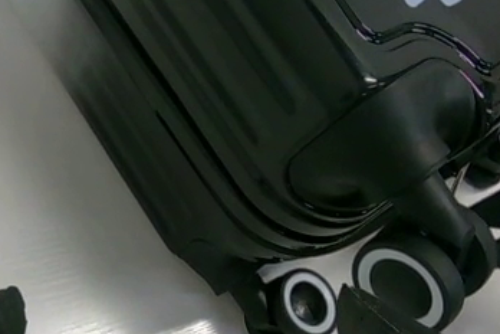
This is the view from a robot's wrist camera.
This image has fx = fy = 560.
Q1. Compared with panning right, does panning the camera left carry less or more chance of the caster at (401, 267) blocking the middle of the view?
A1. less

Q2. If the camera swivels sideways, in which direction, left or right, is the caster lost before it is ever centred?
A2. left

